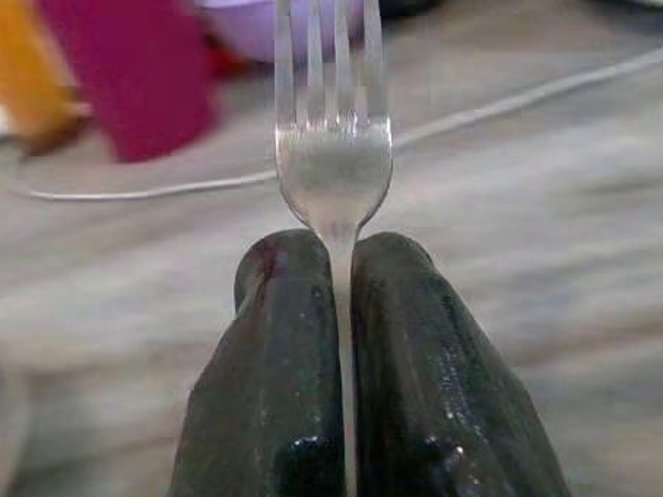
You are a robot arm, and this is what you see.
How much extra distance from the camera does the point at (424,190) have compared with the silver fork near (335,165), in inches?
Roughly 5.7 inches
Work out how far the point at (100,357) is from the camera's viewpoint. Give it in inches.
Roughly 8.6 inches
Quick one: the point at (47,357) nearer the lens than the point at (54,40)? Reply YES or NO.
YES
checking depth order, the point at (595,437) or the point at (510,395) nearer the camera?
The point at (510,395)
